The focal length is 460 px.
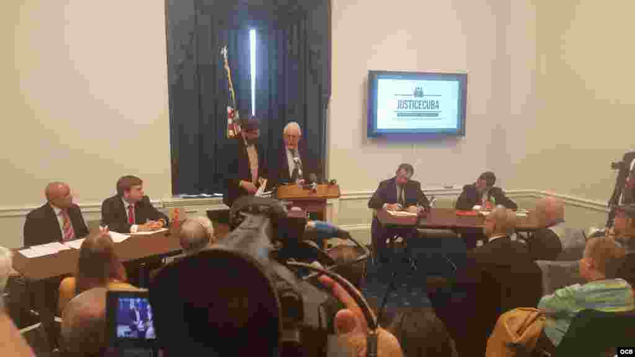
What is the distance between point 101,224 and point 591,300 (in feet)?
12.0

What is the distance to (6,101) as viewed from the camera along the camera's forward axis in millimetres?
4621

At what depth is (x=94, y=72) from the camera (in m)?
4.82

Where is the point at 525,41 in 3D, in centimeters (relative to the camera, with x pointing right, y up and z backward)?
(277, 182, -618)

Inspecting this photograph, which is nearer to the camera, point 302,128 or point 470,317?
point 470,317

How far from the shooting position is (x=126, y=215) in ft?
13.6

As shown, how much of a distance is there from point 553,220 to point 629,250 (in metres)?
0.90

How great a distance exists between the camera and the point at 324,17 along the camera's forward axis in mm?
5434

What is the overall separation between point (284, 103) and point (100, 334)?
13.2 ft

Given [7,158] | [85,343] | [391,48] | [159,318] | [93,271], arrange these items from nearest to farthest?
[159,318] → [85,343] → [93,271] → [7,158] → [391,48]

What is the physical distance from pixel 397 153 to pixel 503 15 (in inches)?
91.1

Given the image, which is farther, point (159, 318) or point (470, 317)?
point (470, 317)

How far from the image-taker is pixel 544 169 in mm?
6105

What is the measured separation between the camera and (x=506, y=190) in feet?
21.0

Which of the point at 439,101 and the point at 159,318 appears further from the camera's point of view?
the point at 439,101

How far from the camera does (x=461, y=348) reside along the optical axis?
2873 millimetres

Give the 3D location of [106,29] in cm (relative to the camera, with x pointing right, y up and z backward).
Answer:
(-218, 155, -480)

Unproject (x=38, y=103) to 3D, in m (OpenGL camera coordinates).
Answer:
(-2.83, 0.76, -4.71)

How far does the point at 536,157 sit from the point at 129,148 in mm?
5118

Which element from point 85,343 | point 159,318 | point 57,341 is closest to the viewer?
point 159,318

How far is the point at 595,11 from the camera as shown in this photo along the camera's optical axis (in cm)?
527

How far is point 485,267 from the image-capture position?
9.24ft

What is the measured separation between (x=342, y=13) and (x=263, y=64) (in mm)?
1173
